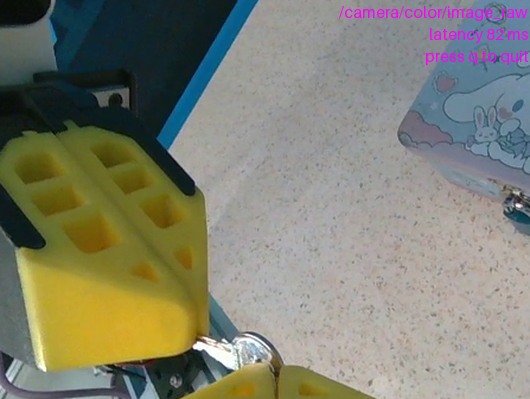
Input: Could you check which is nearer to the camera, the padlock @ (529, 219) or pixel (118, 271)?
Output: Pixel (118, 271)
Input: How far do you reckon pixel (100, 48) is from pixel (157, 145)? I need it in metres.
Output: 0.655m
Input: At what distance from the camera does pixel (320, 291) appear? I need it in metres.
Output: 0.421m
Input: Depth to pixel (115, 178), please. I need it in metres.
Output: 0.119m
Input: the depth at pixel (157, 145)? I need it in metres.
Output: 0.134m
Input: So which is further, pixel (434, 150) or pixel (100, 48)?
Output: Pixel (100, 48)
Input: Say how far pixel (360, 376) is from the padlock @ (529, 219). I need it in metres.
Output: 0.172m
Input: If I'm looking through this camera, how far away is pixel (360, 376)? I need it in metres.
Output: 0.361m
